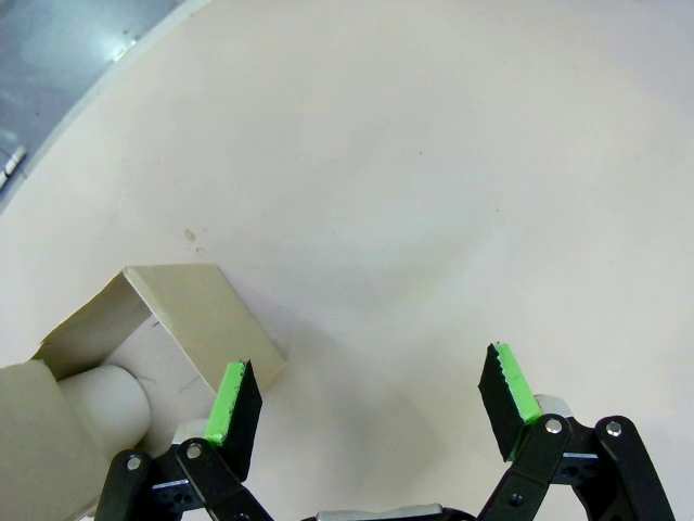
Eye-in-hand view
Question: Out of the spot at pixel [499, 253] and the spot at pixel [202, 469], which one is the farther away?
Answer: That's the spot at pixel [499, 253].

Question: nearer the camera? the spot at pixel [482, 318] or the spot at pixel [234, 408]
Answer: The spot at pixel [234, 408] is closer.

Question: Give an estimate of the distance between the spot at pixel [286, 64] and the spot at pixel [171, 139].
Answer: approx 4.0 inches

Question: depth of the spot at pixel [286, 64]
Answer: Its depth is about 10.1 inches.

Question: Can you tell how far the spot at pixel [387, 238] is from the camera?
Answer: Somewhere near 9.4 inches.

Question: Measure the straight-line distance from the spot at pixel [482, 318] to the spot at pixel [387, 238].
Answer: It's about 3.0 inches.

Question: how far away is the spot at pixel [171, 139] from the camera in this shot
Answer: 10.5 inches, roughly.

